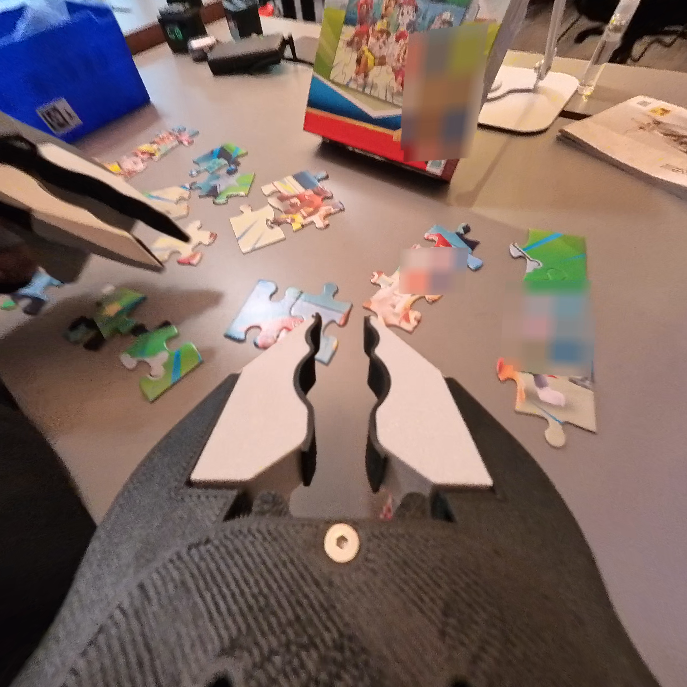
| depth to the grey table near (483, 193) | 28.9 centimeters |
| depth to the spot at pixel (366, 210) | 29.2 centimeters |
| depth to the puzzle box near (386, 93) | 27.7 centimeters |
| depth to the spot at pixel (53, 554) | 14.6 centimeters |
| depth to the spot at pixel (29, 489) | 15.9 centimeters |
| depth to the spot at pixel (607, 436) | 16.9 centimeters |
